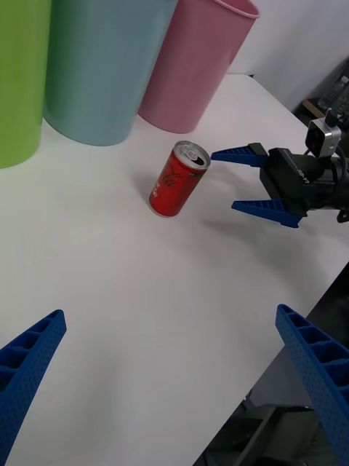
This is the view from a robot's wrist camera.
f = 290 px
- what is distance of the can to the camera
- The depth of the can is 35.2cm.
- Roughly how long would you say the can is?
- The longest visible dimension of the can is 10.9cm.
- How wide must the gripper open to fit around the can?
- For the can, the width is 4.8cm.
